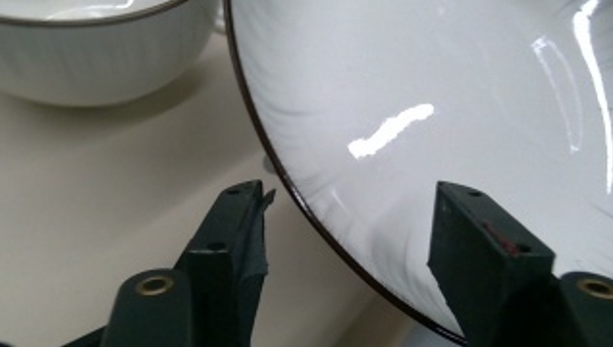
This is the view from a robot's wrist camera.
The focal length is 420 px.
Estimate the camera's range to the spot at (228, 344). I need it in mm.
Approximately 75mm.
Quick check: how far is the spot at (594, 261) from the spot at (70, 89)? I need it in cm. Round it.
Approximately 20cm.
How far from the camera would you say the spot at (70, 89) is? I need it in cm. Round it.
Approximately 15cm.
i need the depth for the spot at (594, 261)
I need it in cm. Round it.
Approximately 15cm.
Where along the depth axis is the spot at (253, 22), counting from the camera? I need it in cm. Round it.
Approximately 13cm.
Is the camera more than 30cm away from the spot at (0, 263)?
No.
